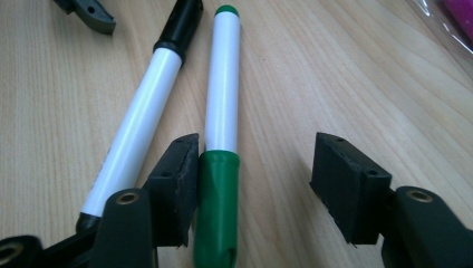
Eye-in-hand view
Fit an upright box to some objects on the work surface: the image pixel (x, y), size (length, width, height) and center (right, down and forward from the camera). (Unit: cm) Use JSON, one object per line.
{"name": "black plastic part", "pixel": [354, 189], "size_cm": [4.0, 1.2, 3.8], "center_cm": [3.8, 1.8, 8.8]}

